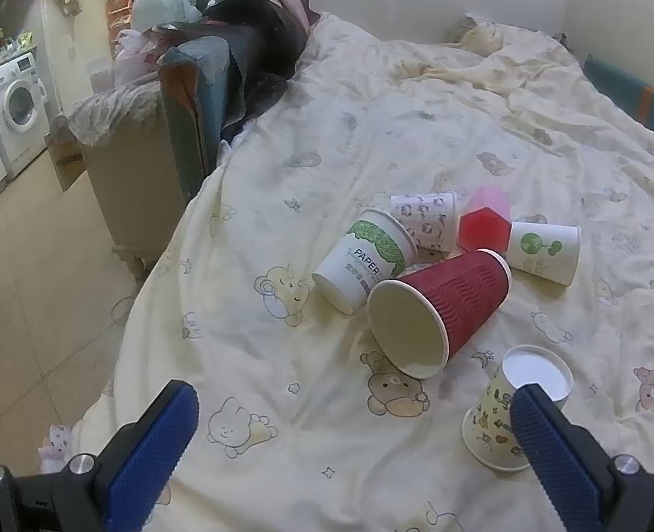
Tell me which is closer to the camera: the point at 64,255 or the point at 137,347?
the point at 137,347

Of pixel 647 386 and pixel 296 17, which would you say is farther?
pixel 296 17

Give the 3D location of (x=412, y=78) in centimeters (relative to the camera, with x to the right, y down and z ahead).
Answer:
(26.6, -60.8, 106.1)

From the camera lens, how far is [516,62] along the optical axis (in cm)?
108.7

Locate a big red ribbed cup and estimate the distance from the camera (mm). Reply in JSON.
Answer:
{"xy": [441, 303], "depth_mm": 262}

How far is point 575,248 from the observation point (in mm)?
330

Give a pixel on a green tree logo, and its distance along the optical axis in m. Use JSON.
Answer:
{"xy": [543, 252], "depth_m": 0.350}

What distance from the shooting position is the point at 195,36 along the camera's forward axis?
25.17 inches

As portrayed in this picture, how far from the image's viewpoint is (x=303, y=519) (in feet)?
0.577

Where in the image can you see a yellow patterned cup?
[501, 423]

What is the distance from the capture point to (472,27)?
1.123 meters

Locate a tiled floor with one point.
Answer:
(22,267)

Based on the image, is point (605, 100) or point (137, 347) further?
point (605, 100)

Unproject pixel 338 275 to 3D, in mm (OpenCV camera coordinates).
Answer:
(10, 8, 319)

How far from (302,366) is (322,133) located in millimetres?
397

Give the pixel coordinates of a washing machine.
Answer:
[19, 105]

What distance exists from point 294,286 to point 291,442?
15.4cm

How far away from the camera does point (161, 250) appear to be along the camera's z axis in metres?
0.997

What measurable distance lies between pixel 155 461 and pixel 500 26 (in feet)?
5.532

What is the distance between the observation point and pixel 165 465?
8.0 cm

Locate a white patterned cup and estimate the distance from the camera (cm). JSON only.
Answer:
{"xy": [426, 219], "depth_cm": 38.0}

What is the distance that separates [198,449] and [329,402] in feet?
0.354

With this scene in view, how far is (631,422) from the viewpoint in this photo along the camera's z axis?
0.782 feet
